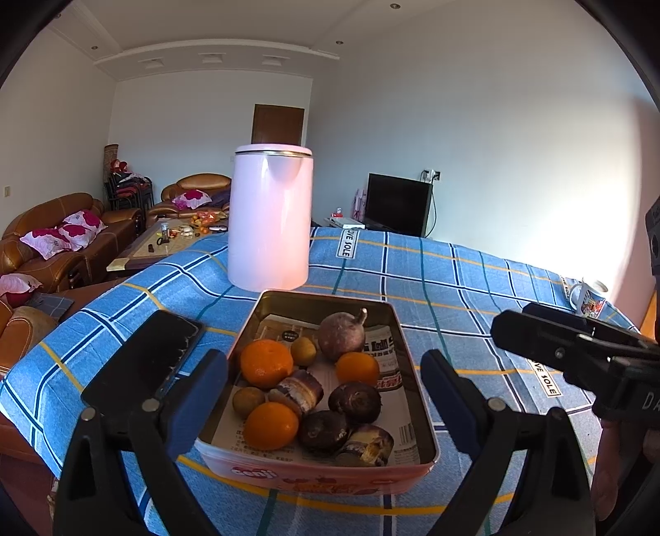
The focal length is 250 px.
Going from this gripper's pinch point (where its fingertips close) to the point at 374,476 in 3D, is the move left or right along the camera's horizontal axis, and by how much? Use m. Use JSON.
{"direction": "right", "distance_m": 0.029}

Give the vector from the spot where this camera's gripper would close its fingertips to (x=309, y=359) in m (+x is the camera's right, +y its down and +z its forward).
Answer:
(-0.012, 0.039, 0.103)

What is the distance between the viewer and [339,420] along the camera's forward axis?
0.507 feet

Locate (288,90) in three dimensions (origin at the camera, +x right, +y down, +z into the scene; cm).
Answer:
(-58.6, -332.5, 342.3)

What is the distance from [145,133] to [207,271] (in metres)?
4.261

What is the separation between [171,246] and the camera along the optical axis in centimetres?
141.7

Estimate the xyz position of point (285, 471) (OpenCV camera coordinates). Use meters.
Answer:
(-0.020, 0.102, 0.107)

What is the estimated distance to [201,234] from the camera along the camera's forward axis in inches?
66.81

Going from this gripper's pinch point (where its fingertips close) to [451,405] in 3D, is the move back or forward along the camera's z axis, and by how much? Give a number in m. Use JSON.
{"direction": "back", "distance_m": 0.052}

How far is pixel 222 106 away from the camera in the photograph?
312.5 cm

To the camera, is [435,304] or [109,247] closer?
[435,304]

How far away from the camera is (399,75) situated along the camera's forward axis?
1713 mm

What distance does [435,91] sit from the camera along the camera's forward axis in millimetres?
1416

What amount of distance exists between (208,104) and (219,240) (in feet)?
13.430

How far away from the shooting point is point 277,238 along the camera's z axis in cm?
35.0

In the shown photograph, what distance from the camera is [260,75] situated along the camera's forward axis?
121.96 inches

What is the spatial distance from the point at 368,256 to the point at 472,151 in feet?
4.814

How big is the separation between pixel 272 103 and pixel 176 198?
2.292 m

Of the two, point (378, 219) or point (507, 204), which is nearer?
point (507, 204)

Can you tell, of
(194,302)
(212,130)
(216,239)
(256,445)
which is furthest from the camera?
(212,130)

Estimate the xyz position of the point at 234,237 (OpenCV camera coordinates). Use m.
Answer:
(-0.130, -0.066, 0.353)

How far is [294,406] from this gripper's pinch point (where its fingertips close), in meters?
0.064

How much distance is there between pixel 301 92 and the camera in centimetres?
352.8

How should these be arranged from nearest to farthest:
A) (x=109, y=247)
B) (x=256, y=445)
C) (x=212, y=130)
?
(x=256, y=445) → (x=109, y=247) → (x=212, y=130)

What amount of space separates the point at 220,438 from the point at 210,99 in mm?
4526

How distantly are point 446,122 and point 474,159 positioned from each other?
40.4 centimetres

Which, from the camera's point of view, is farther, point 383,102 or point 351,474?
point 383,102
